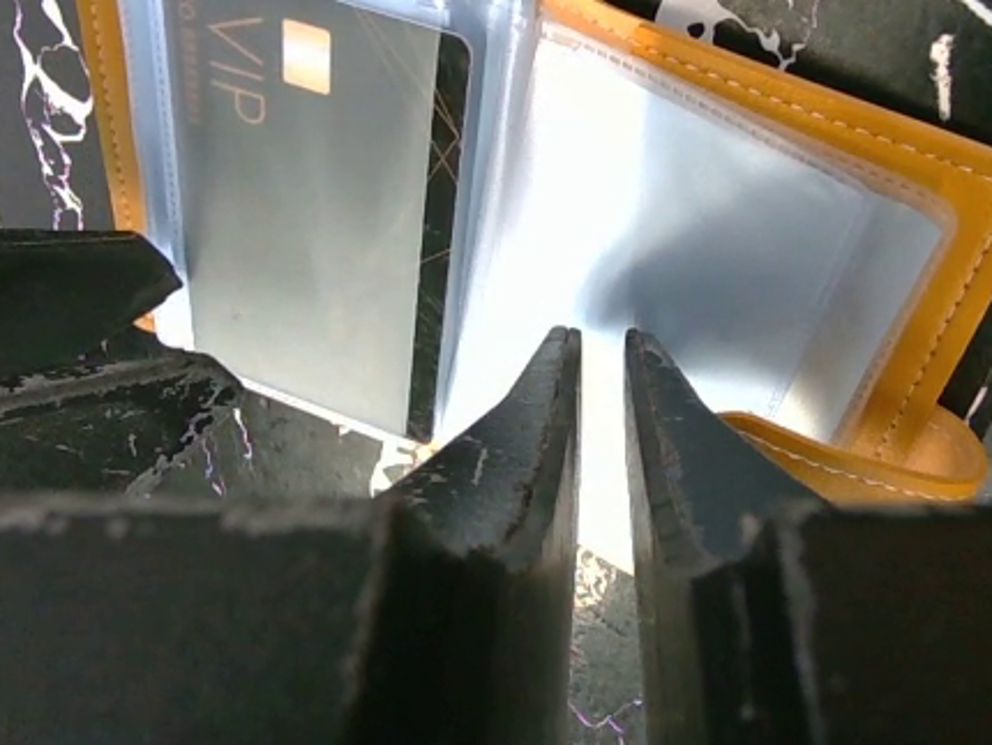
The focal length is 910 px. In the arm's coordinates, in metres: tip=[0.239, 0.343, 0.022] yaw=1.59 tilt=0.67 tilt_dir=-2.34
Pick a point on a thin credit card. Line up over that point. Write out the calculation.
Thin credit card: pixel (317, 104)
Where the gripper would land: (613, 350)
Gap right in the image ≈ -0.047 m
Gap up in the image ≈ 0.040 m
Image right, in the arm's axes = (cos(yaw), sin(yaw)) = (cos(1.59), sin(1.59)) = (-0.019, 1.000)
Image up, in the arm's axes = (-sin(yaw), cos(yaw)) = (-1.000, -0.019)
Move = gap right * image right + gap up * image up = -0.047 * (-0.019, 1.000) + 0.040 * (-1.000, -0.019) = (-0.039, -0.048) m
Goal = tip + move = (0.239, 0.343) + (-0.039, -0.048) = (0.200, 0.295) m
Length of the move = sqrt((-0.039)^2 + (-0.048)^2) = 0.062 m
Already lined up (within 0.02 m)? 0.062 >= 0.02, so no
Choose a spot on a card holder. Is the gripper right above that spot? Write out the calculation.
Card holder: pixel (866, 432)
Where the gripper would land: (613, 350)
Gap right in the image ≈ 0.043 m
Gap up in the image ≈ -0.003 m
Image right, in the arm's axes = (cos(yaw), sin(yaw)) = (cos(1.59), sin(1.59)) = (-0.019, 1.000)
Image up, in the arm's axes = (-sin(yaw), cos(yaw)) = (-1.000, -0.019)
Move = gap right * image right + gap up * image up = 0.043 * (-0.019, 1.000) + (-0.003) * (-1.000, -0.019) = (0.002, 0.043) m
Goal = tip + move = (0.239, 0.343) + (0.002, 0.043) = (0.241, 0.386) m
Length of the move = sqrt(0.002^2 + 0.043^2) = 0.043 m
Lined up (within 0.02 m)? 0.043 >= 0.02, so no
